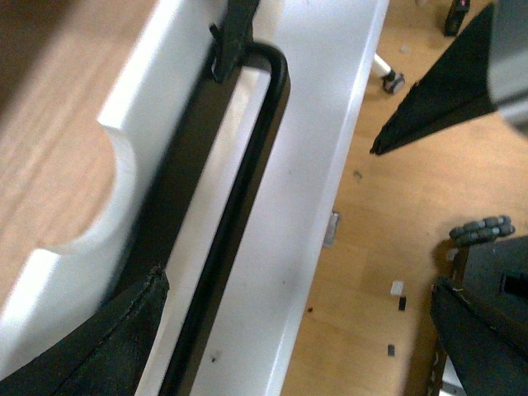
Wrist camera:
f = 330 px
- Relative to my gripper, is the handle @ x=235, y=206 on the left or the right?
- Going by the photo, left.
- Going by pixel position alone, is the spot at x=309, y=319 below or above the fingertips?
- The spot at x=309, y=319 appears below the fingertips in the image.
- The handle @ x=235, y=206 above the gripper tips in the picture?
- Yes.
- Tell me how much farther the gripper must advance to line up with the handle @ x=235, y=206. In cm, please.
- The handle @ x=235, y=206 is 2.9 centimetres ahead.
